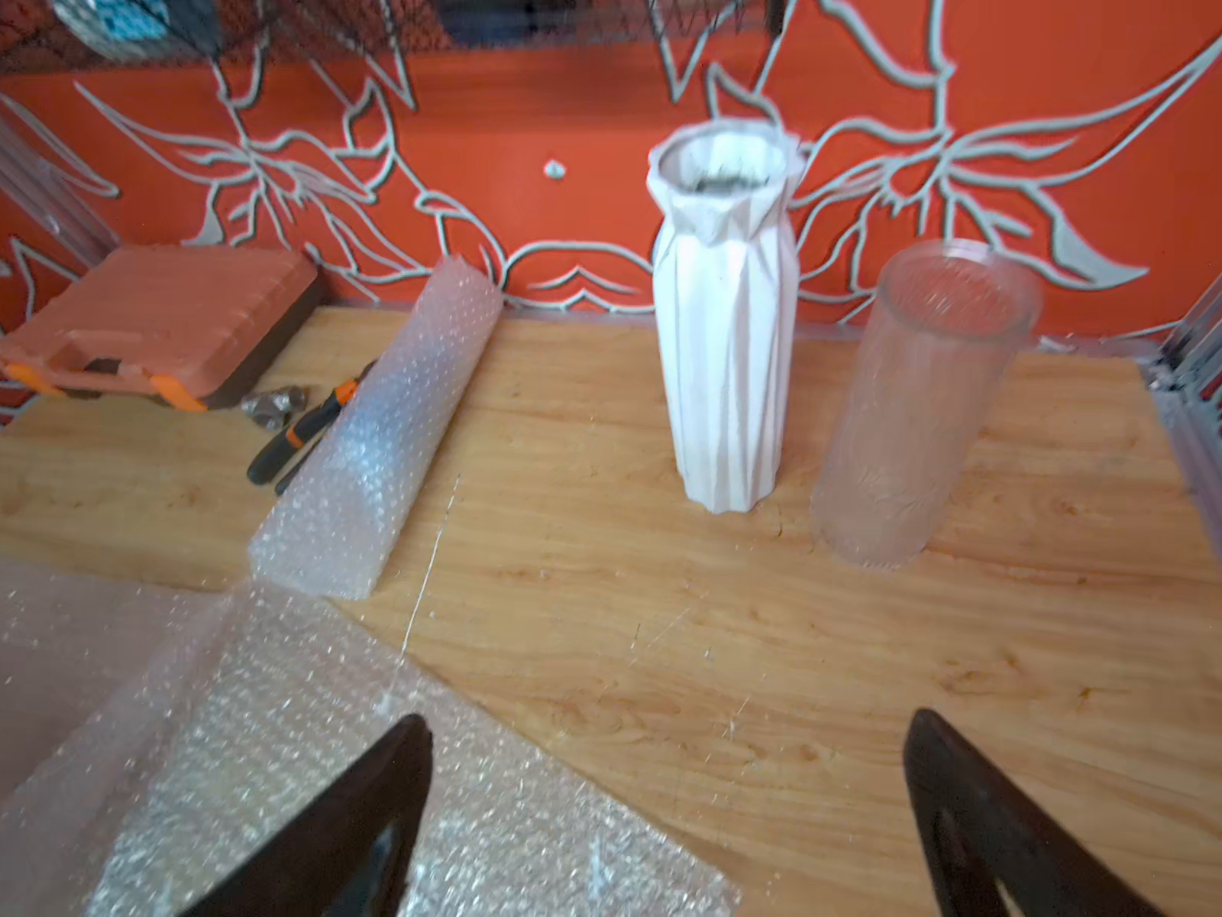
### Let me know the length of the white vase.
Approx. 24.0 centimetres

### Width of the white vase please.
Approx. 7.4 centimetres

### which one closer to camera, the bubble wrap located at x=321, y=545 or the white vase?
The white vase

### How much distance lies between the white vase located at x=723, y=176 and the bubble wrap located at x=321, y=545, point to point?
Approx. 34.8 centimetres

